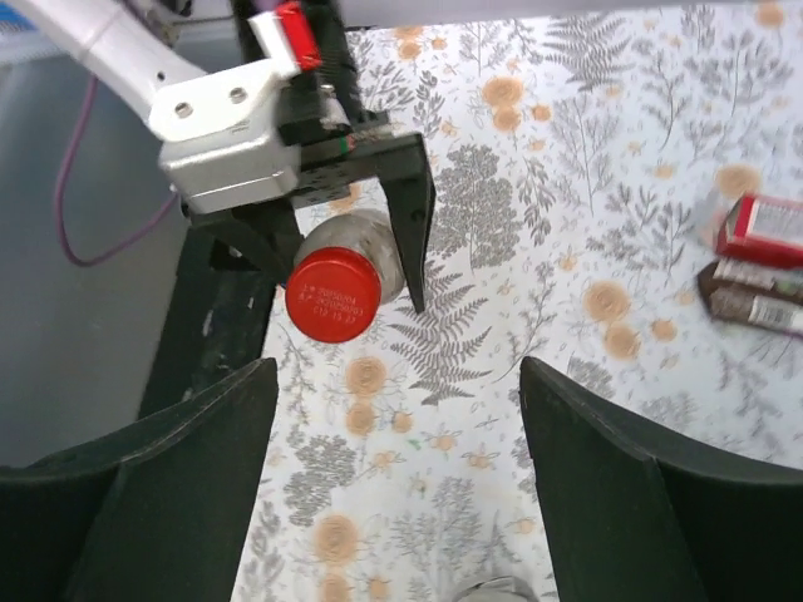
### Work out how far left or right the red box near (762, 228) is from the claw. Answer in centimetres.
30.9 centimetres right.

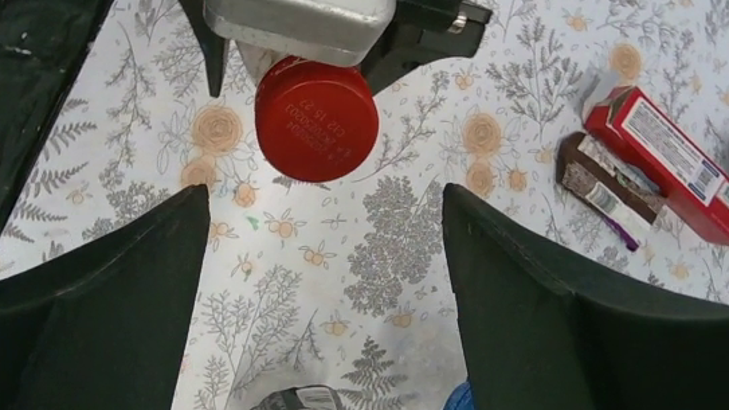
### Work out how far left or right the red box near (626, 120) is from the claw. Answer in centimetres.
27.2 centimetres right.

